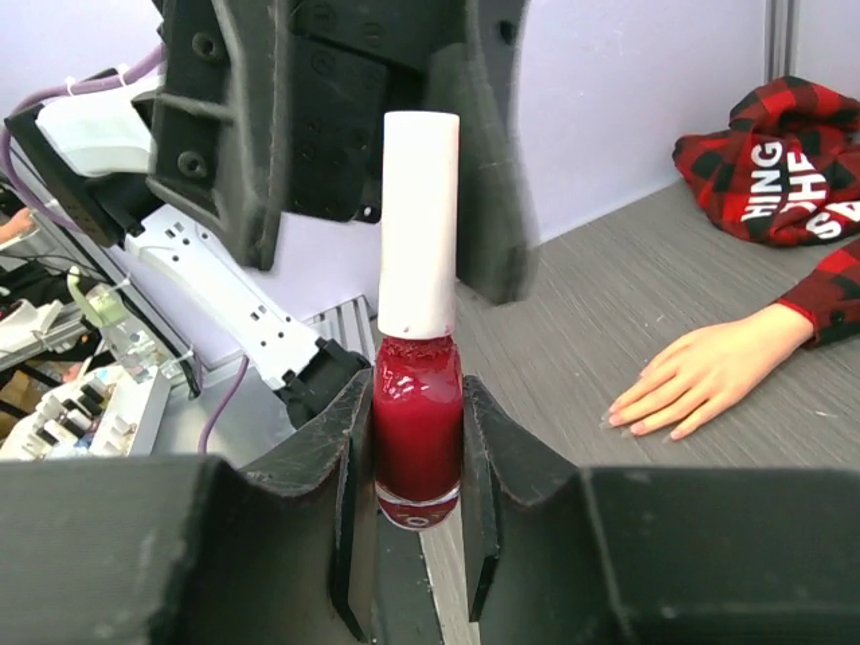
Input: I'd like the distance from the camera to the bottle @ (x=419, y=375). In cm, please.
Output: I'd estimate 10.9 cm.
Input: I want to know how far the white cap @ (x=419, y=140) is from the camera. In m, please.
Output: 0.092 m, roughly.
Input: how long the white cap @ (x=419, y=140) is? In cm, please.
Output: Best guess, 4.2 cm.
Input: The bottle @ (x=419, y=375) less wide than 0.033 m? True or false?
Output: True
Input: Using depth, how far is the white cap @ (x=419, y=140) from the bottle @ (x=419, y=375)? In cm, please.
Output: Approximately 4.6 cm.
